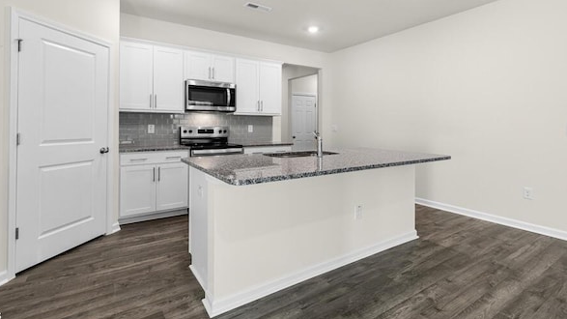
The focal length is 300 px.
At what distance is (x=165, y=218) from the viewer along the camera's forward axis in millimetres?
3805

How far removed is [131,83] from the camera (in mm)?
3744

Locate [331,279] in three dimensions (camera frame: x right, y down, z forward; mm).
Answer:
(365, 910, 2290)

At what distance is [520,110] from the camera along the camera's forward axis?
3.43m

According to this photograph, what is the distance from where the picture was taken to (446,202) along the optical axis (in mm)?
4218

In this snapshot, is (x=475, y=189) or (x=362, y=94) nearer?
(x=475, y=189)

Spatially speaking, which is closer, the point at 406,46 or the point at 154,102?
the point at 154,102

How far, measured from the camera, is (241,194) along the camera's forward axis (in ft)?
6.42

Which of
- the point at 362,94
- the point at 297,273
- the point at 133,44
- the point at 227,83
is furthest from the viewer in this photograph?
the point at 362,94

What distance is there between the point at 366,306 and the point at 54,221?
8.72 feet

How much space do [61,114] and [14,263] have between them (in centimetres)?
124

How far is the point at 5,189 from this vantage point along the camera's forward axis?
2.23m

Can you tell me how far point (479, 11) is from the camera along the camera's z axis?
3727 mm

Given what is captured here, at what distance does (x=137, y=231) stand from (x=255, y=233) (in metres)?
1.95

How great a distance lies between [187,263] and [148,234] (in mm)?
959

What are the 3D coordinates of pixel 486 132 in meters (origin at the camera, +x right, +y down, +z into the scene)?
(2.50, -0.33, 3.74)

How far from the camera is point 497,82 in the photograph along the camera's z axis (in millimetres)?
3601

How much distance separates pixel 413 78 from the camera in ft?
14.9

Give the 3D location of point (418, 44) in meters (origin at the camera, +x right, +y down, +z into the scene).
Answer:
(1.99, -1.69, 4.45)

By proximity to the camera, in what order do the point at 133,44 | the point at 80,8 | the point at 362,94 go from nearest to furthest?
the point at 80,8 → the point at 133,44 → the point at 362,94

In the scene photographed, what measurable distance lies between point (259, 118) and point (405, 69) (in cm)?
247

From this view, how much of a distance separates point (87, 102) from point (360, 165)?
2.61m
